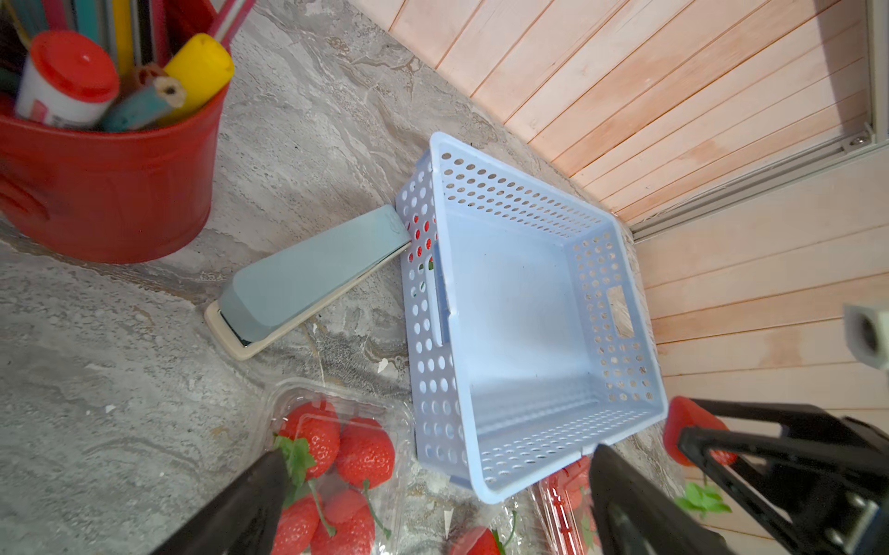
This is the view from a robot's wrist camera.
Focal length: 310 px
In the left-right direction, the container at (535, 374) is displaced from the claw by one hundred seventeen millimetres right.
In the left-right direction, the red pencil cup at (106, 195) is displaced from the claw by one hundred thirty millimetres left.
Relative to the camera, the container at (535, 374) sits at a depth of three hundred sixty-nine millimetres.
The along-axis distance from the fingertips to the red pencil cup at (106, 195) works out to sixty-two millimetres.
